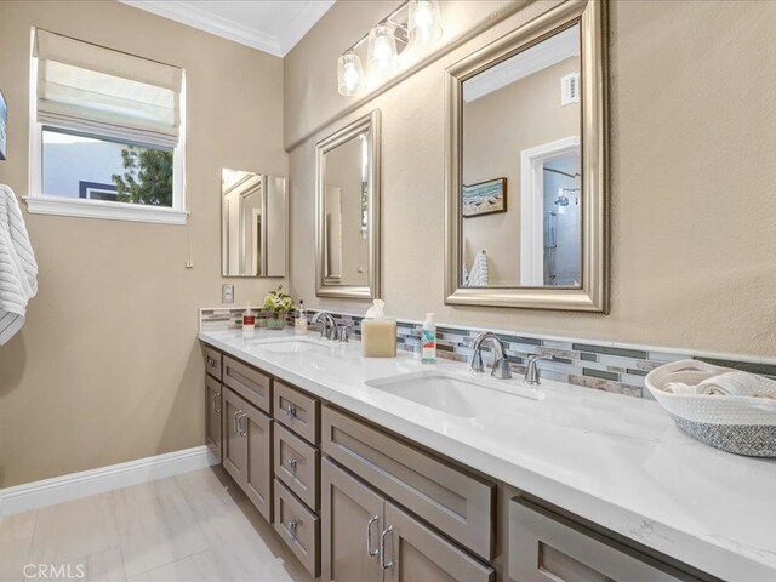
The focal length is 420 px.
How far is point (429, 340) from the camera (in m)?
1.537
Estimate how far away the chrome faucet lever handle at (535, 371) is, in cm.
123.3
